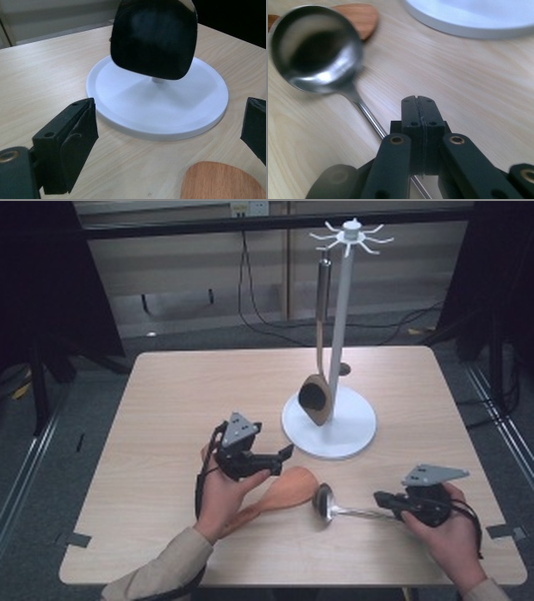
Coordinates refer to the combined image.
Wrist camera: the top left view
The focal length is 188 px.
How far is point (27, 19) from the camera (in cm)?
119.3
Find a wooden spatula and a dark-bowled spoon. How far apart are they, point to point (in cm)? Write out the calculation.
Wooden spatula: at (221, 182), depth ~ 17.0 cm
Dark-bowled spoon: at (153, 35), depth ~ 18.5 cm
Difference across the image ~ 15.3 cm
Depth difference = 18.5 - 17.0 = 1.5 cm
Straight-line distance = sqrt(difference across the image**2 + depth difference**2) = sqrt(15.3**2 + 1.5**2) = 15.4 cm
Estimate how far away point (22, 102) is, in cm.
24.1
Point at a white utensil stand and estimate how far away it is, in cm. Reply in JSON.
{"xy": [183, 109], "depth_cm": 23.8}
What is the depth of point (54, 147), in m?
0.062
